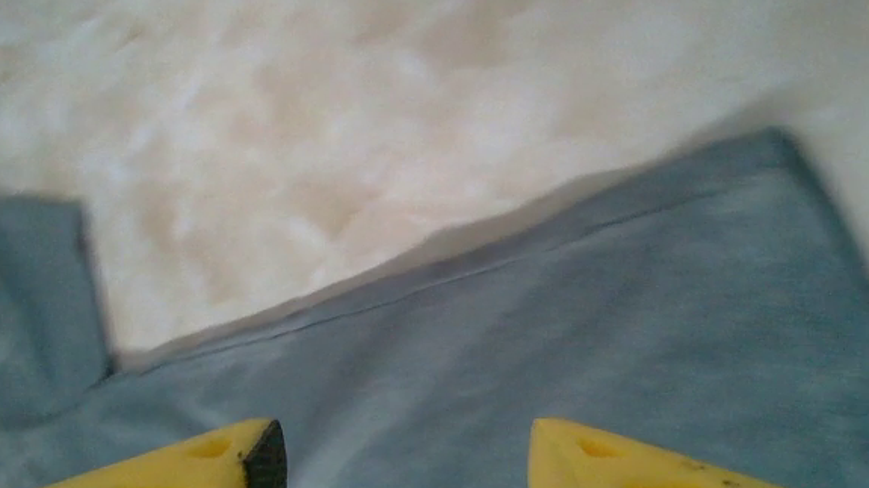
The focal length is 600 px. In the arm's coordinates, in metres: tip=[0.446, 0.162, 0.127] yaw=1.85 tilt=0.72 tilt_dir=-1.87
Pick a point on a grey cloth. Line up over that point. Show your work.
Grey cloth: at (692, 311)
Going straight down, the gripper lands at: (618, 312)
Offset right in the image ≈ 0.022 m
Offset up in the image ≈ 0.003 m
Image right, in the arm's axes = (cos(yaw), sin(yaw)) = (cos(1.85), sin(1.85)) = (-0.276, 0.961)
Image up, in the arm's axes = (-sin(yaw), cos(yaw)) = (-0.961, -0.276)
Move = offset right × image right + offset up × image up = 0.022 × (-0.276, 0.961) + 0.003 × (-0.961, -0.276) = (-0.009, 0.020) m
New position = tip + move = (0.446, 0.162) + (-0.009, 0.020) = (0.437, 0.182) m
Length of the move = √((-0.009)² + 0.020²) = 0.022 m
Lined up before moving (within 0.02 m)? 0.022 ≥ 0.02, so no
